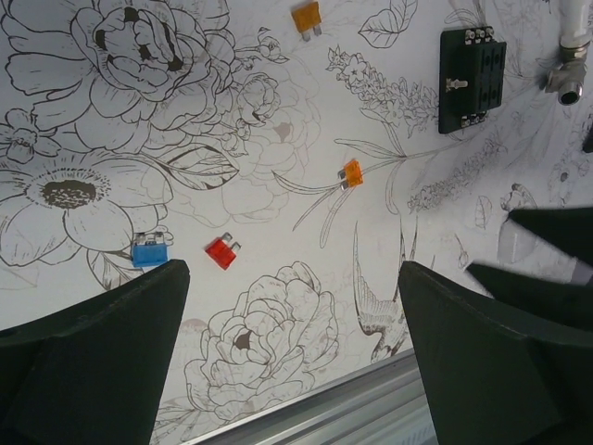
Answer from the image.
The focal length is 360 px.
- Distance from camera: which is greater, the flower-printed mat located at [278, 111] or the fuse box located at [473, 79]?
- The fuse box
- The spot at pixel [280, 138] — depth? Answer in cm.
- 24.2 cm
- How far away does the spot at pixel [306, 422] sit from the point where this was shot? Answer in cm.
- 33.8 cm
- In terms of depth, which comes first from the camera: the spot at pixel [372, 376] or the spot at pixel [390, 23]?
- The spot at pixel [390, 23]
